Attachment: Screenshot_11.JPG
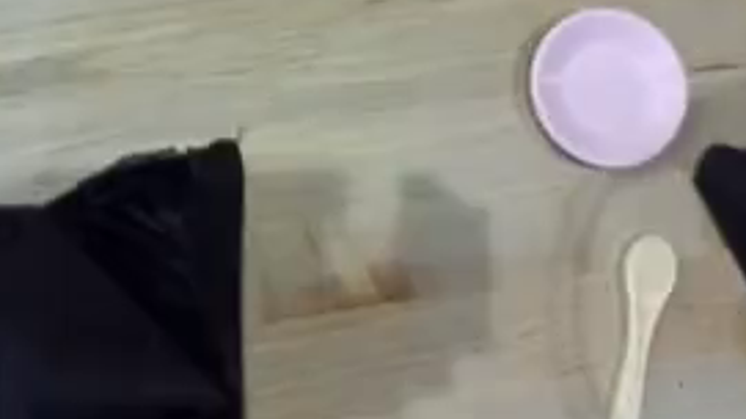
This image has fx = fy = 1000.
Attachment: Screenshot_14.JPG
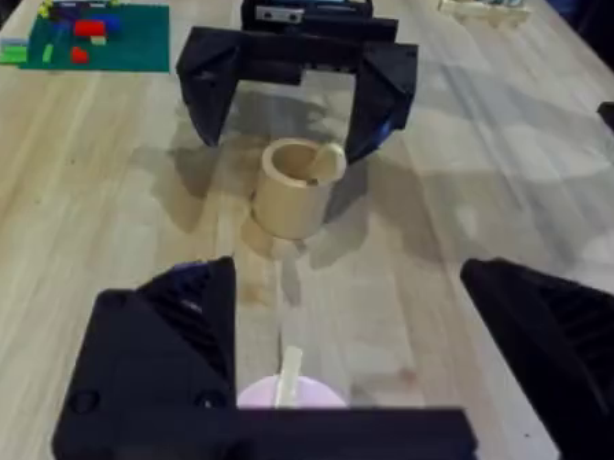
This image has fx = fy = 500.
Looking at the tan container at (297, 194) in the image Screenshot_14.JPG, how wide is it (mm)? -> roughly 57 millimetres
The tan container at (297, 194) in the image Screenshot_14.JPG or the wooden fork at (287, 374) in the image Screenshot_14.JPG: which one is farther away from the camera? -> Probably the tan container.
